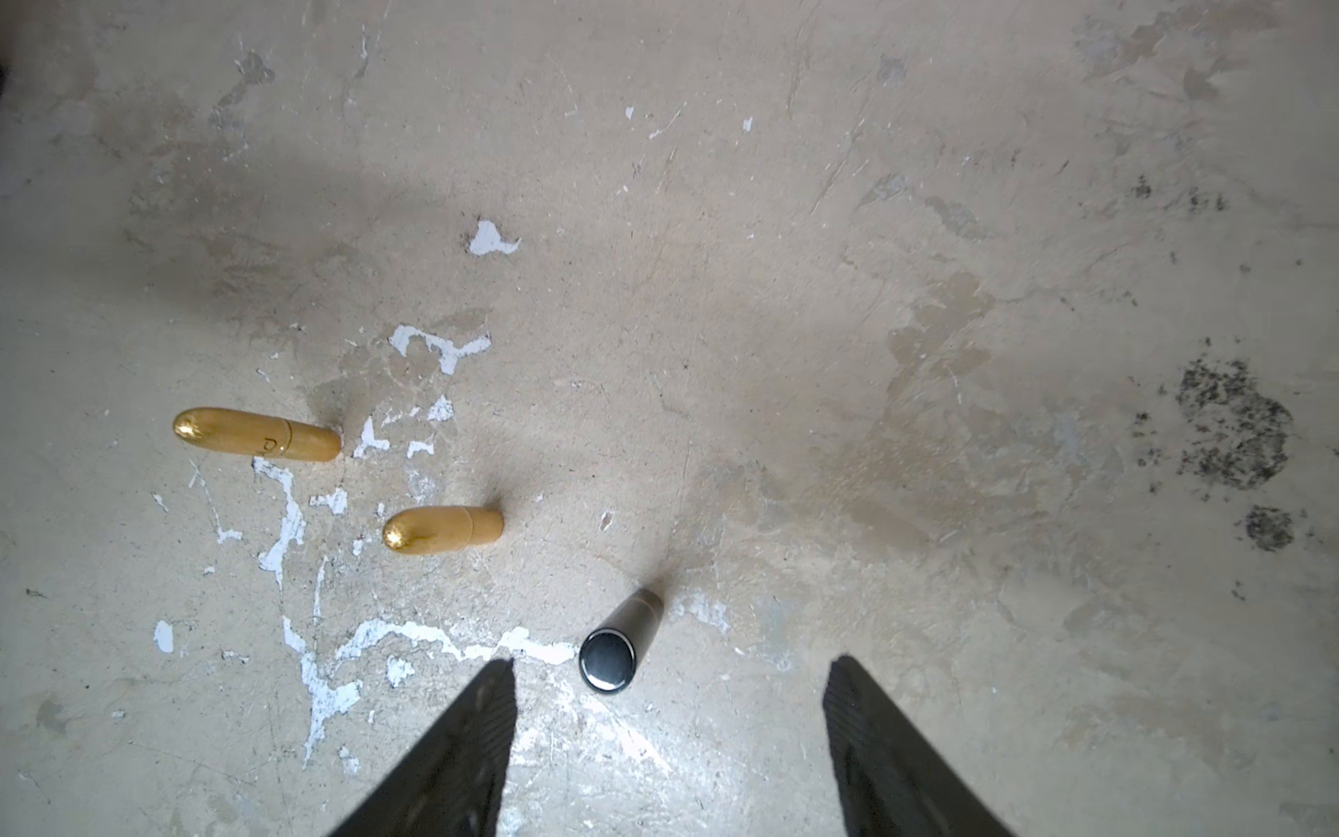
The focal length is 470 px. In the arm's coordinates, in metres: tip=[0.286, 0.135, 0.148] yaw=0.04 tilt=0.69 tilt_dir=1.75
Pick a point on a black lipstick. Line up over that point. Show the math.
Black lipstick: pixel (618, 641)
Going straight down, the gripper lands at: (701, 594)
Error right in the picture ≈ -0.024 m
Error up in the picture ≈ -0.006 m
Picture right, in the arm's axes = (cos(yaw), sin(yaw)) = (cos(0.04), sin(0.04)) = (0.999, 0.040)
Picture up, in the arm's axes = (-sin(yaw), cos(yaw)) = (-0.040, 0.999)
Move = error right · picture right + error up · picture up = -0.024 · (0.999, 0.040) + (-0.006) · (-0.040, 0.999) = (-0.024, -0.007) m
Target = tip + move = (0.286, 0.135) + (-0.024, -0.007) = (0.262, 0.128) m
Distance to move = √((-0.024)² + (-0.007)²) = 0.025 m
Lined up before moving (within 0.02 m)? 0.025 ≥ 0.02, so no
